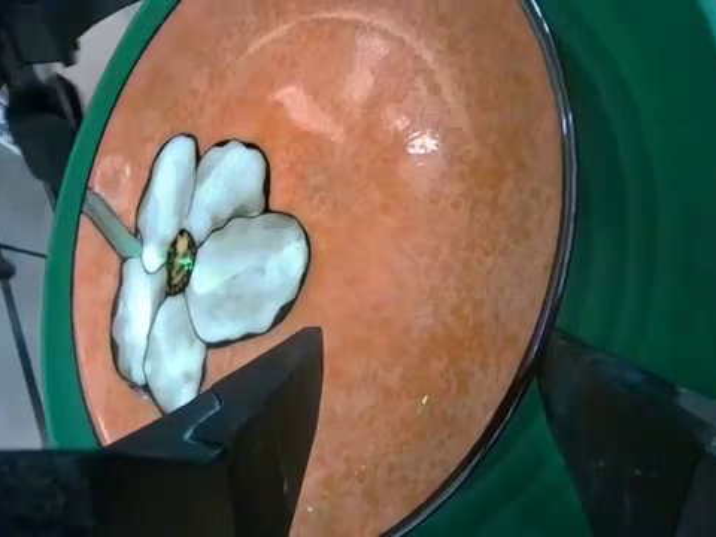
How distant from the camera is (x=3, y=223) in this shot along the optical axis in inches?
96.86

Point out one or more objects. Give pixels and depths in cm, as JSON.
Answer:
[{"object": "orange-brown plate", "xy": [375, 224], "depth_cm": 15.8}]

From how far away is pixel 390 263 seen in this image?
0.152 m

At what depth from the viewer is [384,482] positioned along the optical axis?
13.2 cm

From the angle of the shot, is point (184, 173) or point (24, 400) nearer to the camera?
point (184, 173)

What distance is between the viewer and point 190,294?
189mm

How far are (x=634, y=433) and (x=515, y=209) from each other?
70mm

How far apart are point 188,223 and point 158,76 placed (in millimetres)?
64

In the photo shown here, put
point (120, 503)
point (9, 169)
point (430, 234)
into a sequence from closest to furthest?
1. point (120, 503)
2. point (430, 234)
3. point (9, 169)

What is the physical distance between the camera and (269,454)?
72mm

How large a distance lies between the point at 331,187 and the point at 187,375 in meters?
0.086

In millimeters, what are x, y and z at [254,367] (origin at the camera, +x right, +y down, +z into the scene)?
(-17, 17, 84)

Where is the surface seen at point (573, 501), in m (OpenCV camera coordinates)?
(0.047, 0.051, 0.101)

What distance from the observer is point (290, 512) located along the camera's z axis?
0.083 metres

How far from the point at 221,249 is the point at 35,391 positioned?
233.9cm

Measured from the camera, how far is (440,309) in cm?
13.7

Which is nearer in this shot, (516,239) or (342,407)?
(516,239)

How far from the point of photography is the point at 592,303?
0.394ft
